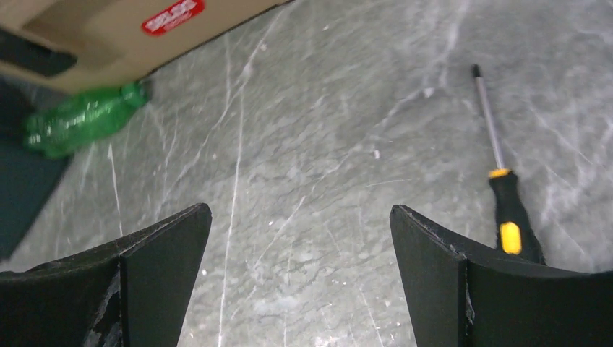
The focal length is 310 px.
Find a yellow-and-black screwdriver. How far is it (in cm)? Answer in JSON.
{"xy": [517, 243], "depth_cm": 22.5}
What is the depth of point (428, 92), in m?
0.292
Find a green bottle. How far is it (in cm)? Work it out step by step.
Location: (95, 113)
Endpoints: (26, 145), (145, 92)
Span in pixels = sqrt((145 - 26)^2 + (145 - 92)^2) = 130 px
Actual span: about 16.8 cm
Depth = focal length * actual span / span in pixels = 310 * 16.8 / 130 = 40.1 cm
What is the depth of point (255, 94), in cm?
36.1
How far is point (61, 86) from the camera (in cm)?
38.7
